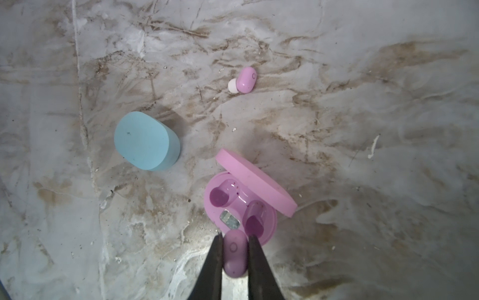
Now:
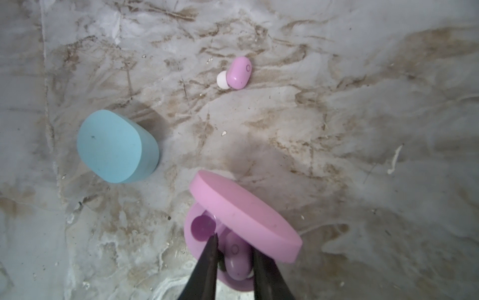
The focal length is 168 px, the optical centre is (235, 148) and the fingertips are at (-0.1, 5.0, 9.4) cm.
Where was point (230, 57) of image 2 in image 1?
[238, 67]
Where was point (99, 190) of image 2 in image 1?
[128, 179]
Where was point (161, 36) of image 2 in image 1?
[180, 50]
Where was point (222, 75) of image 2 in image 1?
[233, 82]
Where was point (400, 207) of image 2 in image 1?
[378, 184]
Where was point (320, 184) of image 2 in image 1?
[314, 168]
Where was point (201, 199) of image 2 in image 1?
[224, 165]
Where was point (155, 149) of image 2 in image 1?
[177, 143]
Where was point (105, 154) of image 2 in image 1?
[139, 147]
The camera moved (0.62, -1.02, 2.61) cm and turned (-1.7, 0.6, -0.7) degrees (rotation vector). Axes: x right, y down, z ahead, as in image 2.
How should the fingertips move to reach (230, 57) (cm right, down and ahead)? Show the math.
Match in image 1: (238, 67)
Lens distortion: small
With the camera's turn undone = (238, 67) rotated by (1.7, -0.6, 0.7) degrees = (237, 61)
Disparity in x = 237 - 230 = 7 px, too small to triangulate
Depth by eye ≈ 13.5 cm
Right of the camera ≈ -0.4 cm
Down from the camera ≈ -6.8 cm
From the fingertips = (right, down, depth) - fingertips = (-0.4, -6.8, 13.5) - (-0.1, 5.0, 9.4) = (-0.3, -11.8, 4.1) cm
Between the fingers? no
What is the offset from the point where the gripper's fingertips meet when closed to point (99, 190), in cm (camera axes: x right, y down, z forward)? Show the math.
Match in image 1: (128, 179)
Lens distortion: small
With the camera's turn undone = (128, 179) rotated by (1.7, -0.6, 0.7) degrees = (126, 173)
Disparity in x = 126 - 99 = 27 px
Pixels from centre = 126 - 235 = -109 px
Depth = (focal length × move right - pixels from centre × move ahead) / disparity = (168 × 0.62 - (-109) × 2.61) / 27 = (104.16 - (-284.49)) / 27 = 388.65 / 27 = 14.4 cm
Right of the camera ≈ -11.7 cm
Down from the camera ≈ 3.4 cm
From the fingertips = (right, down, depth) - fingertips = (-11.7, 3.4, 14.4) - (-0.1, 5.0, 9.4) = (-11.6, -1.6, 5.0) cm
Between the fingers? no
